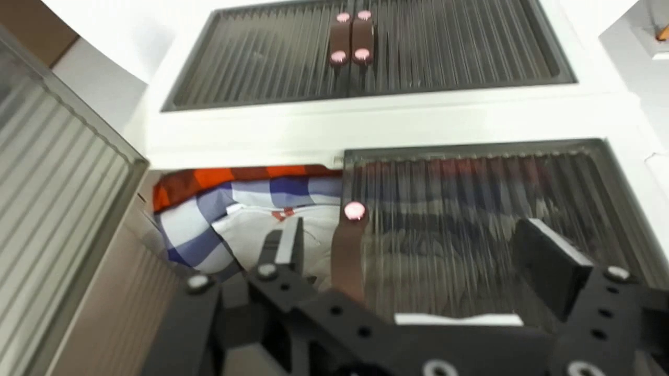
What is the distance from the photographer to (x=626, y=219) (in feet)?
0.84

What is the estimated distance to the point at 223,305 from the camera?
0.343 feet

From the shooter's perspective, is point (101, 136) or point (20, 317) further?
point (101, 136)

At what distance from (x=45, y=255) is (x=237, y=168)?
17.6 cm

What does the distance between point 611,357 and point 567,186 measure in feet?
0.85

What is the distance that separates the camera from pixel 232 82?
409mm

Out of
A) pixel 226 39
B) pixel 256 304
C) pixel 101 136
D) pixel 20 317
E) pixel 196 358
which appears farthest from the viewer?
pixel 226 39

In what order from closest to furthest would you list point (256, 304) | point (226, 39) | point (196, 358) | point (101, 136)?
point (196, 358) → point (256, 304) → point (101, 136) → point (226, 39)

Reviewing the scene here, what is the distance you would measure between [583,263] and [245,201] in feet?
1.10

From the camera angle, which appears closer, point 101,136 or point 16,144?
point 16,144

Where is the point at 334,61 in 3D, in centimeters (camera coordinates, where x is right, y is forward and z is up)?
(-0.1, 38.7, 13.0)

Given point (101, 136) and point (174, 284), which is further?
point (174, 284)

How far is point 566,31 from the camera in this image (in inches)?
14.03

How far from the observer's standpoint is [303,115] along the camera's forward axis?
353mm

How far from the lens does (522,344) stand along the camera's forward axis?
0.09m

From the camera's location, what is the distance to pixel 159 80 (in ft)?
1.41

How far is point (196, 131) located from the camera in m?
0.36

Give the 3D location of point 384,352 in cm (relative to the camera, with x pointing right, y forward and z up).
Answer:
(1.0, 7.8, -3.3)

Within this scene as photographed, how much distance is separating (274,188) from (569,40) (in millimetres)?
309

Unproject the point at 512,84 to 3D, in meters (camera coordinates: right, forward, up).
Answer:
(0.152, 0.331, 0.091)

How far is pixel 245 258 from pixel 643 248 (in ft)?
1.27

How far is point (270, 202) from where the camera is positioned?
15.76 inches

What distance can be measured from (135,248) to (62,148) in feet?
0.49
